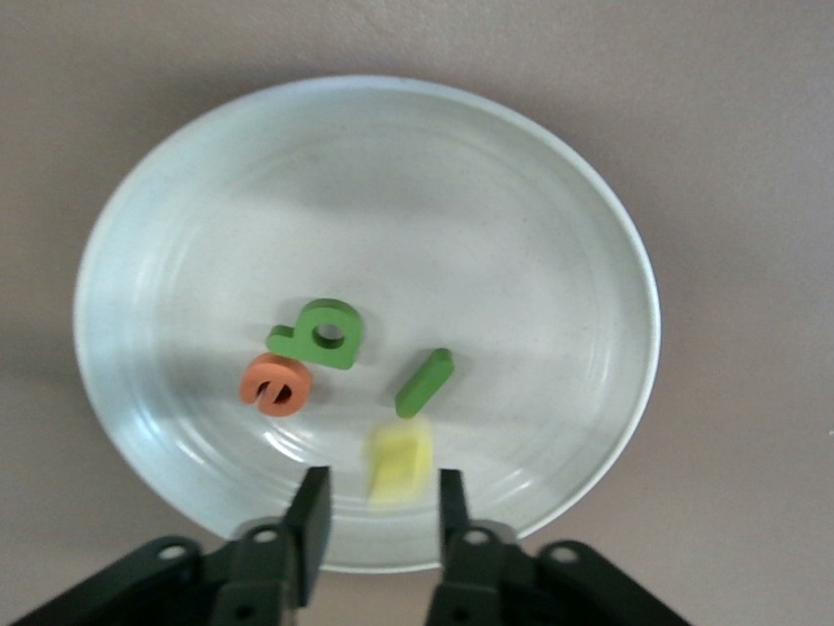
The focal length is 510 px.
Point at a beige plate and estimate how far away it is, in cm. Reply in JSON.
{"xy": [430, 197], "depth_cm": 17.0}
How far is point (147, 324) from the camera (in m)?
0.178
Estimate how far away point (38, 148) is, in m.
0.163
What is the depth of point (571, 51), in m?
0.156
